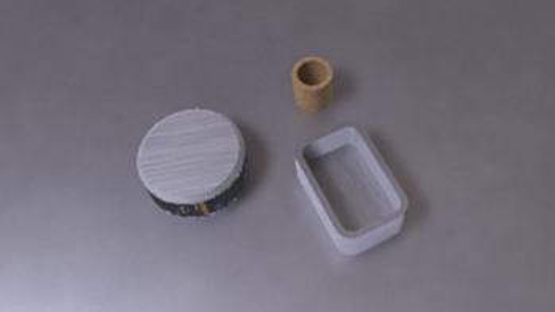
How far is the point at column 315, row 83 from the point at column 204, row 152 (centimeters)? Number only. 12.2
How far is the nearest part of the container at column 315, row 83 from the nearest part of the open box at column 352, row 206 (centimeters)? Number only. 3.6
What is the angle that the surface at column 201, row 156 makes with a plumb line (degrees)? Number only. 90
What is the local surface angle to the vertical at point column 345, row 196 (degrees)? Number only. 90
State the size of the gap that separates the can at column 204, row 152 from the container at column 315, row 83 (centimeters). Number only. 6.1
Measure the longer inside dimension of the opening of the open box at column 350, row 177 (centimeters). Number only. 8.3
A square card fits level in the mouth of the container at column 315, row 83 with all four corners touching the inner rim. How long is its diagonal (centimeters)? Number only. 2.6
